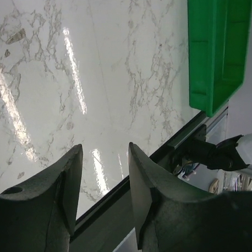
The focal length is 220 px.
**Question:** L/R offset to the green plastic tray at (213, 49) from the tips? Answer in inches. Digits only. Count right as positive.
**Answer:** 9.1

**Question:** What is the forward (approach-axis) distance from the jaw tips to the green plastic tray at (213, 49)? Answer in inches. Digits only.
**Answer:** 12.9

